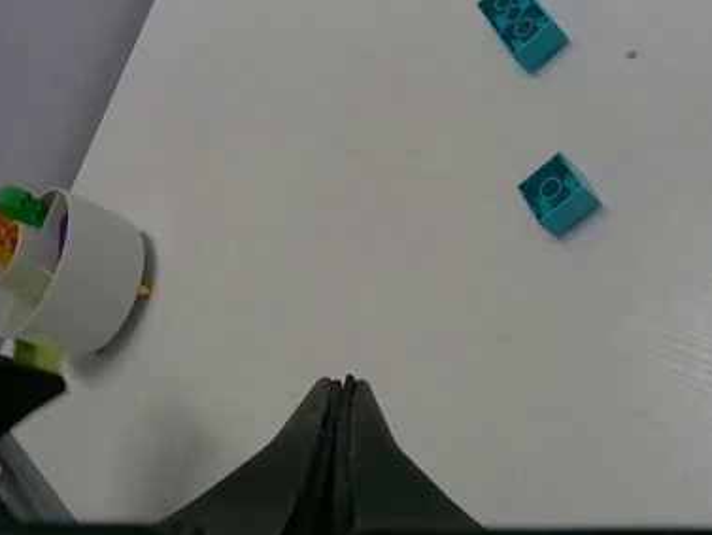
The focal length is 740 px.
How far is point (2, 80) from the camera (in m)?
0.888
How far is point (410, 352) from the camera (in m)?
0.472
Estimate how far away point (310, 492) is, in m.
0.089
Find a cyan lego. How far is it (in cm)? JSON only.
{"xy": [533, 36], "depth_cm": 45.4}
